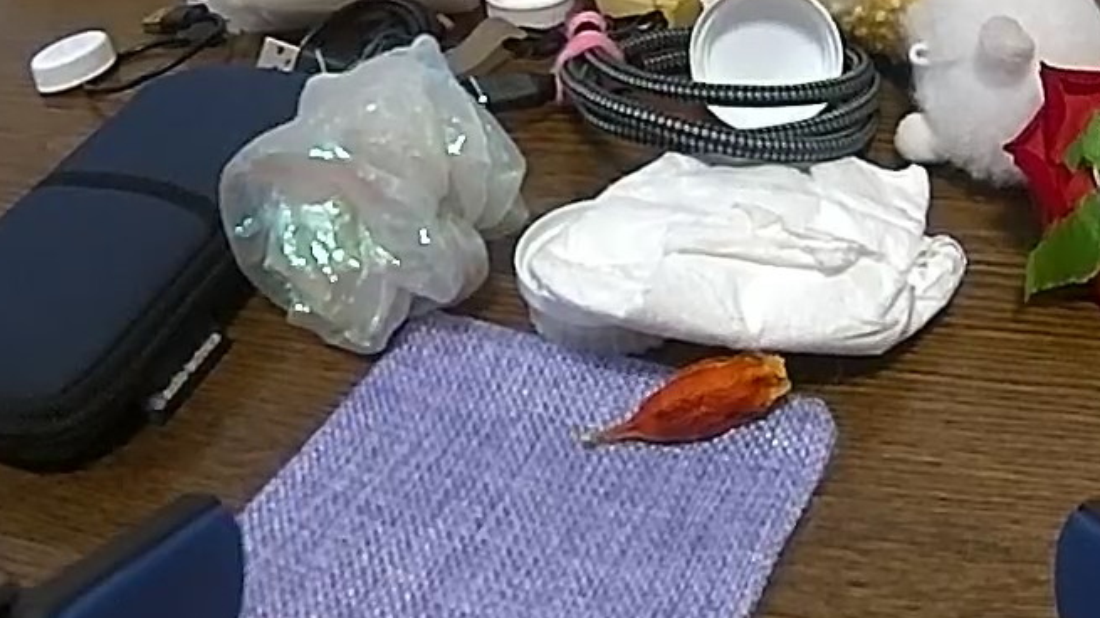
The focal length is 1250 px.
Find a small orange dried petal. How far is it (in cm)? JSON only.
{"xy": [704, 400], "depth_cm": 23.8}
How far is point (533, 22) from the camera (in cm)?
40.2
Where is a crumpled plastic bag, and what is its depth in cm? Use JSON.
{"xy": [378, 202], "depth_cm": 25.3}
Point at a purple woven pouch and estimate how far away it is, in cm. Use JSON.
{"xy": [484, 581], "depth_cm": 21.7}
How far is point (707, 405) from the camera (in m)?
0.238
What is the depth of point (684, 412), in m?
0.239
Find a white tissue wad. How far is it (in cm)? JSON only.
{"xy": [749, 256], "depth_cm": 25.0}
